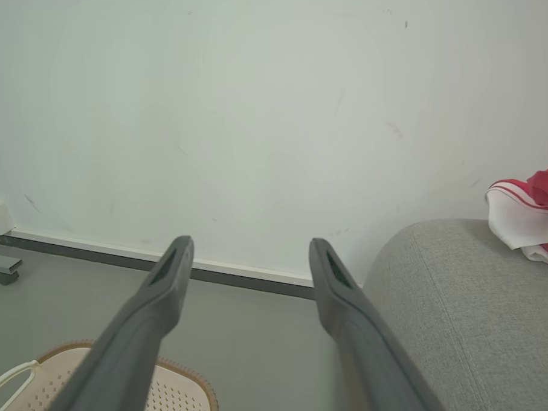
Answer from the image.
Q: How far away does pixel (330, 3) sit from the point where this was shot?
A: 481mm
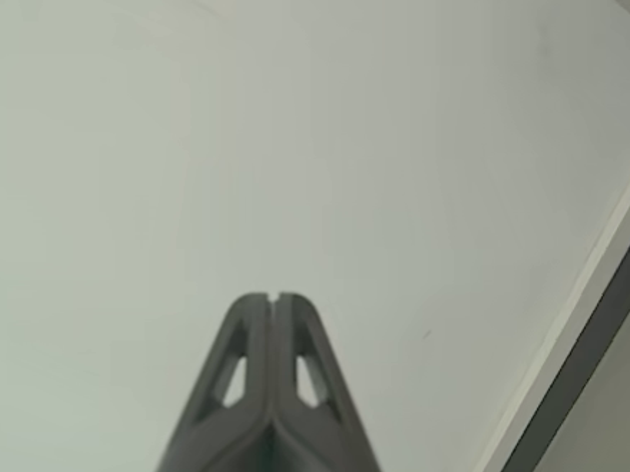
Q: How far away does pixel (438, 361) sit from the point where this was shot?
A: 700mm
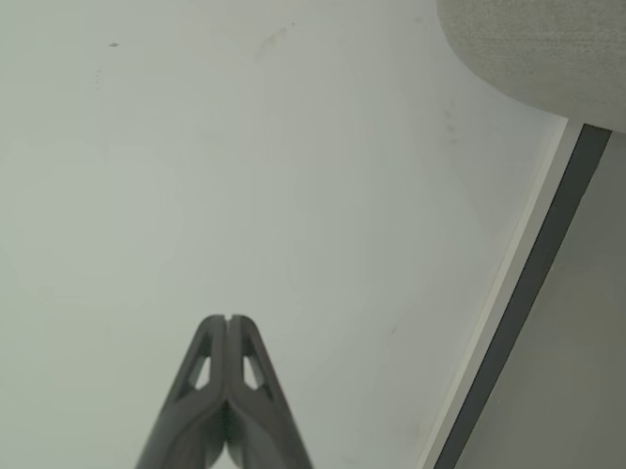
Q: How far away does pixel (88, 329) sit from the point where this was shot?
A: 575mm
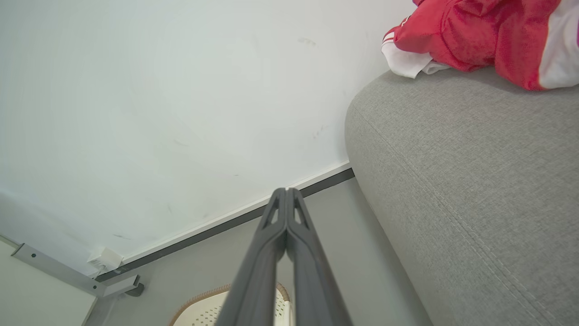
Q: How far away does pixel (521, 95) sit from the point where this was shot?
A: 201mm
